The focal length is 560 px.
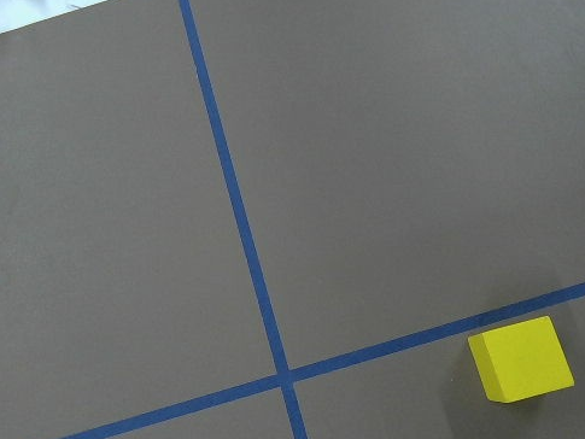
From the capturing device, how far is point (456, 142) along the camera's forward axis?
19.40 inches

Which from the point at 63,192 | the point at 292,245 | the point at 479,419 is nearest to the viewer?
the point at 479,419

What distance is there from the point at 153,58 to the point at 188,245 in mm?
191

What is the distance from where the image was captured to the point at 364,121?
1.659 ft

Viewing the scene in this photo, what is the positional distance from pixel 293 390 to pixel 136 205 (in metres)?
0.212

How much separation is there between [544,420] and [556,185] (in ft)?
0.626

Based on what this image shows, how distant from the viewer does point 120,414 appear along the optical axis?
1.496 ft

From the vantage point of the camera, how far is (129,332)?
473mm

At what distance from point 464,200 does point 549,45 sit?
169 mm

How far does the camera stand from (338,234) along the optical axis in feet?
1.575

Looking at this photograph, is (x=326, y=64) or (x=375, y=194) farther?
(x=326, y=64)

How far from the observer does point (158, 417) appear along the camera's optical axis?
1.486 feet

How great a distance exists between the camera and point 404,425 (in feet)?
1.431

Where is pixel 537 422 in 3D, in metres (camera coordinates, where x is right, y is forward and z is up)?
(0.187, 0.429, -0.155)

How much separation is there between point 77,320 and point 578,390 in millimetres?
410

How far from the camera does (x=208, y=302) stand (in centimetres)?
47.4

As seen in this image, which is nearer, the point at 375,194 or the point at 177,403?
the point at 177,403

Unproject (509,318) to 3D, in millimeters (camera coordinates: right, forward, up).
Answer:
(174, 450, -80)

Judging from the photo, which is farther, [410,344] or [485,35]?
[485,35]

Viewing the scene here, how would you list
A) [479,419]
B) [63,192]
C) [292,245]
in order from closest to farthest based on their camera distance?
1. [479,419]
2. [292,245]
3. [63,192]

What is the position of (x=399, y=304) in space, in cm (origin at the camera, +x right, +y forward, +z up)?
(8.8, 46.0, -7.0)

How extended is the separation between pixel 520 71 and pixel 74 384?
474 mm

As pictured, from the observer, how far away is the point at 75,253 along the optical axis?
0.496m
